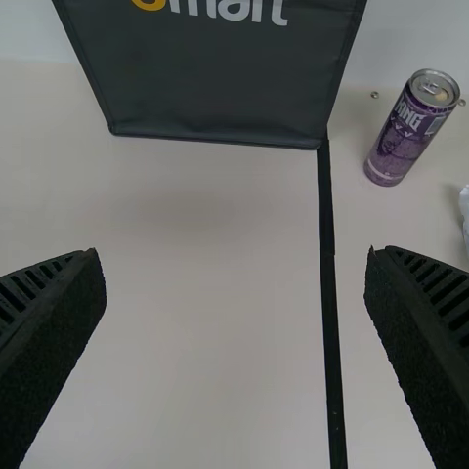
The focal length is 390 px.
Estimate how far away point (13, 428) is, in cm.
7.0
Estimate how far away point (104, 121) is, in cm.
53.7
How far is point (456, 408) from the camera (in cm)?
6.4
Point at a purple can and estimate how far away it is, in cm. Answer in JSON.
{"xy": [428, 100], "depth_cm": 39.5}
